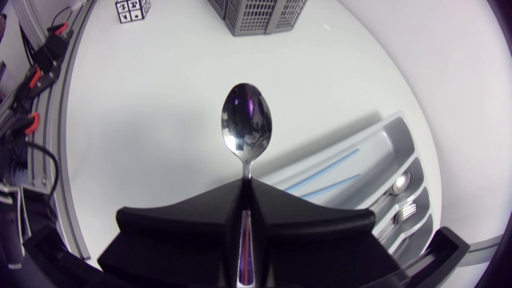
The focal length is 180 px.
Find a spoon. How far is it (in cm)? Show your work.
Position in the image: (246, 112)
Edge pixels: (222, 131), (270, 131)
Span in the image = 270 − 222 = 48 px
Actual span ≈ 2.7 cm
Depth = focal length × actual span ÷ span in the image = 180 × 2.7 ÷ 48 = 10.1 cm
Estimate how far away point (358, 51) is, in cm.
39.1
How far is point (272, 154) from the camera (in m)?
0.237
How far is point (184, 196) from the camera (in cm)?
19.6
